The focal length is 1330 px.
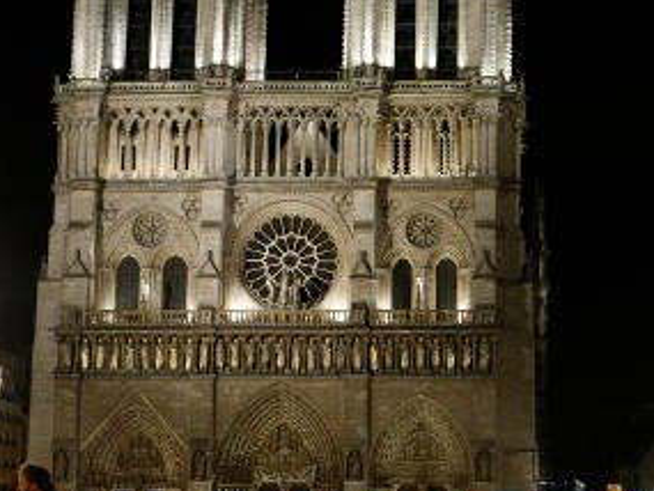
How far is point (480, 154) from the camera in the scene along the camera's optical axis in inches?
1728

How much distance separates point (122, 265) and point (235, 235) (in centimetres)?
397

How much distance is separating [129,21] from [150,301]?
9729 millimetres

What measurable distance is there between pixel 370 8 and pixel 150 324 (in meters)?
12.8

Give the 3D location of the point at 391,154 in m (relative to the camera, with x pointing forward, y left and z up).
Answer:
(45.02, -2.18, 3.04)

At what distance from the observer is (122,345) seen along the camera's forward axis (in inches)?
1754

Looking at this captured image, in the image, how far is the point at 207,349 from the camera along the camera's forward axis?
44.0m

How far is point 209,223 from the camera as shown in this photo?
44505 millimetres

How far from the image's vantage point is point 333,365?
43477mm

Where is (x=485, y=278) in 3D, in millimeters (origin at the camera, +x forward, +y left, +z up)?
(42911, -5127, -1071)

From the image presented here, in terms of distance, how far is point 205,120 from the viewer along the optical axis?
4525 centimetres

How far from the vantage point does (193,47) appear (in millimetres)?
46646

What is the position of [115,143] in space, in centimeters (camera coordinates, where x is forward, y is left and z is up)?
(4589, 699, 339)

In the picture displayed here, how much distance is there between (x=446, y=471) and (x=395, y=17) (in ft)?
50.9

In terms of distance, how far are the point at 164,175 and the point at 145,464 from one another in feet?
31.5

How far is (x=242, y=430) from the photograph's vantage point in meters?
43.9

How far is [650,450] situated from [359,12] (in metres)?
35.2

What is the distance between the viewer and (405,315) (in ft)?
143
